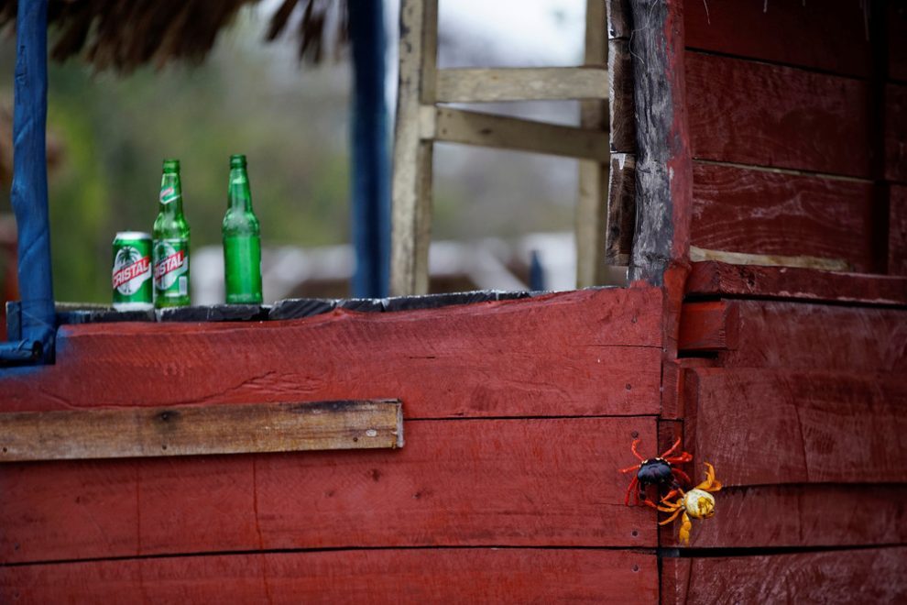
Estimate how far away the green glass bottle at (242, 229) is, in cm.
556.2
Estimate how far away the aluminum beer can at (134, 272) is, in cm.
546.9
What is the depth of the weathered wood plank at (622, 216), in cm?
505.1
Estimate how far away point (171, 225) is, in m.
5.527
